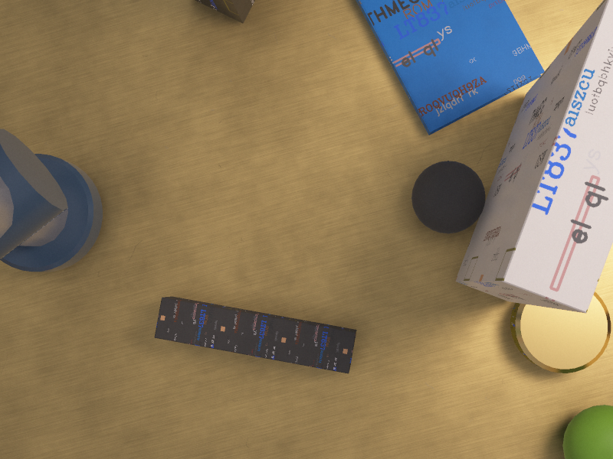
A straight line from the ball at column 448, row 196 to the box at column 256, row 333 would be 21 cm long.
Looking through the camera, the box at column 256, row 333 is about 77 cm away.
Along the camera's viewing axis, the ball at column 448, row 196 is 74 cm out.
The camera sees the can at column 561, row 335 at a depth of 76 cm.
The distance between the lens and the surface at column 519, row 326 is 76 cm.
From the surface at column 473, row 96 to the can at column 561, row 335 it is 24 cm.
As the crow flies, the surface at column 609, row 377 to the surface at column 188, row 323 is 39 cm.
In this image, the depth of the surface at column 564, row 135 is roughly 52 cm.
